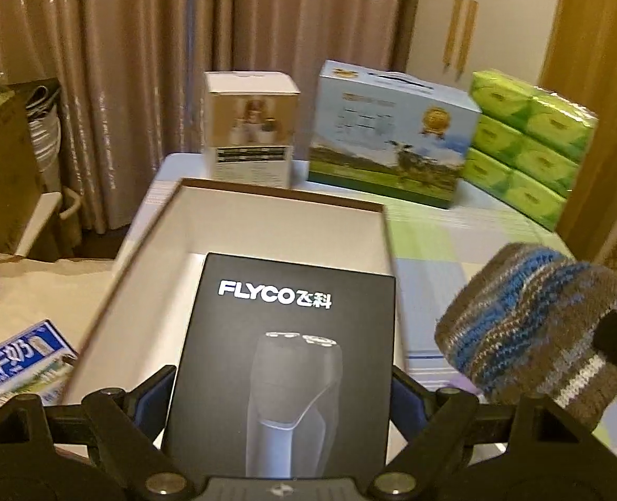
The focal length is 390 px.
Does the spot at (510, 208) sit beyond the 1 foot mark from the camera? True or false?
Answer: true
I'm trying to figure out if the spot at (183, 161) or the spot at (101, 369) is closer to the camera. Which?
Answer: the spot at (101, 369)
distance from camera to the spot at (276, 1)? No need to be exact. Say it as you would aloud.
Answer: four feet
How far does the camera sit from the spot at (283, 29)? No need to be exact. Say it as you would aloud.
Answer: four feet
what is distance of the spot at (253, 51) to the camera
No need to be exact. Say it as you would aloud.
Answer: four feet
Guess how far the spot at (270, 64) is from the lens. No need to be exact. Say it as you would aloud.
Answer: five feet
I want to know how far the spot at (283, 29) is from the spot at (101, 369). No need to be exact. Say it as you would aloud.
Answer: five feet
